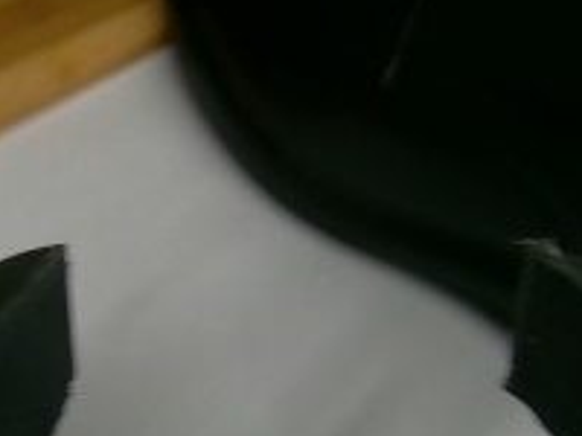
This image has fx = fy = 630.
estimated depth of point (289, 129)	9.2 inches
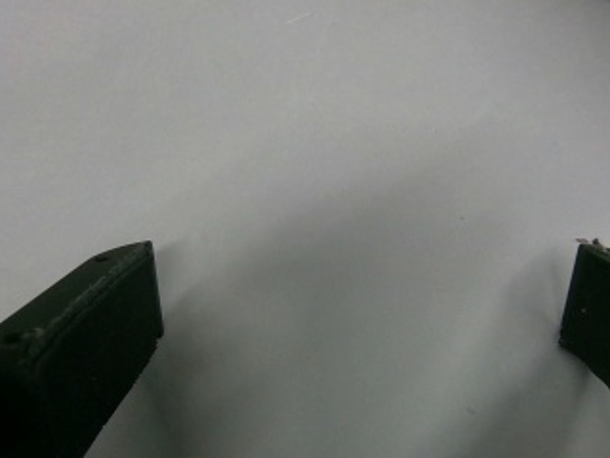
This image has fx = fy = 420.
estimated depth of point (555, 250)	4.4 inches
